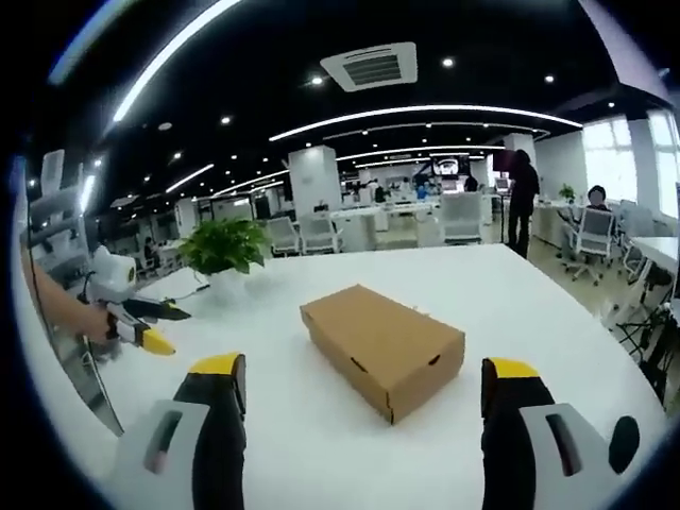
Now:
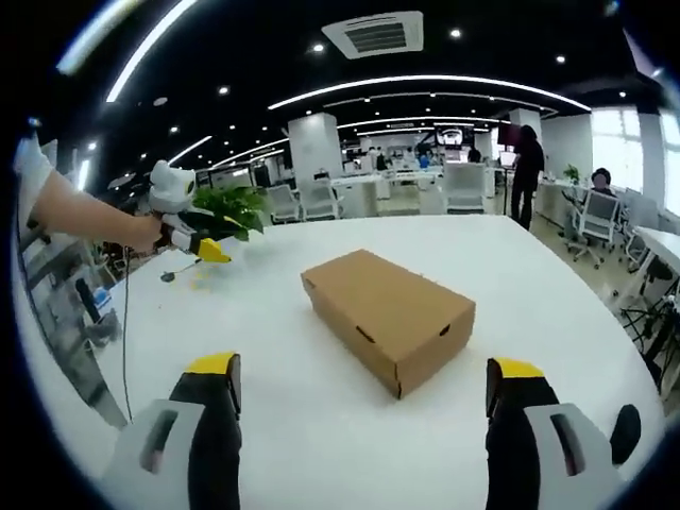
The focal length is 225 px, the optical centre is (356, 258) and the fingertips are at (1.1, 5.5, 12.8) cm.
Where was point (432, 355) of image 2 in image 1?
[423, 383]
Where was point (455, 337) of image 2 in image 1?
[445, 366]
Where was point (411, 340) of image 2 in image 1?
[402, 369]
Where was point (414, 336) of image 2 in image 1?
[405, 365]
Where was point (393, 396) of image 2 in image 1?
[387, 423]
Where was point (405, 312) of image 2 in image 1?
[396, 344]
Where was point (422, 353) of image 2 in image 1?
[412, 381]
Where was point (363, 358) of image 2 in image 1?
[359, 387]
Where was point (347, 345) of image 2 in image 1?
[344, 376]
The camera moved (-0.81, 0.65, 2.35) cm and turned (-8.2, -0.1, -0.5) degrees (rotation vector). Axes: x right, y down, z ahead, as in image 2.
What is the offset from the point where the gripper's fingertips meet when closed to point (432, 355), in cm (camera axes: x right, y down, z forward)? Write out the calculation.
Match in image 1: (423, 383)
Lens distortion: too large to triangulate
Estimated depth ≈ 25.9 cm
Right of the camera ≈ 9.9 cm
Down from the camera ≈ 12.5 cm
Offset = (right, down, depth) − fingertips = (9.9, 12.5, 25.9) − (1.1, 5.5, 12.8) = (8.8, 7.0, 13.1) cm
Would closing now pinch that exact spot? no
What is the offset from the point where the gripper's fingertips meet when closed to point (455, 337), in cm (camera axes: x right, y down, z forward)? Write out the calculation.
Match in image 1: (445, 366)
Lens distortion: too large to triangulate
Estimated depth ≈ 27.9 cm
Right of the camera ≈ 13.8 cm
Down from the camera ≈ 11.0 cm
Offset = (right, down, depth) − fingertips = (13.8, 11.0, 27.9) − (1.1, 5.5, 12.8) = (12.7, 5.5, 15.1) cm
Would closing now pinch that exact spot? no
